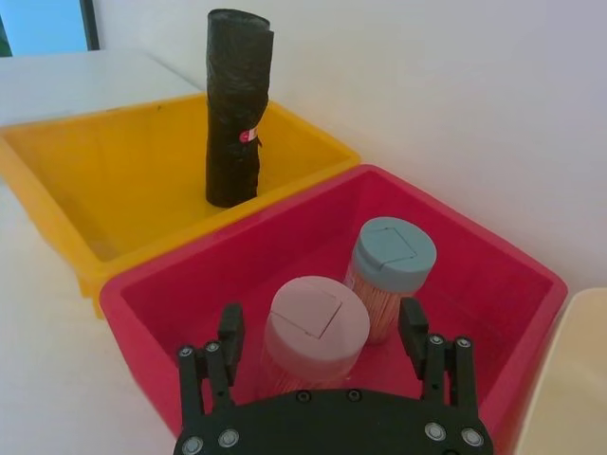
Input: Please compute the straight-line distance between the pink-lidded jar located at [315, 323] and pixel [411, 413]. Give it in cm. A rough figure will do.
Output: 8 centimeters.
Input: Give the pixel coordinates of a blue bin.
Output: The camera can't see the blue bin from here.
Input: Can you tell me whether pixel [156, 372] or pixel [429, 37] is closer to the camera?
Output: Pixel [156, 372].
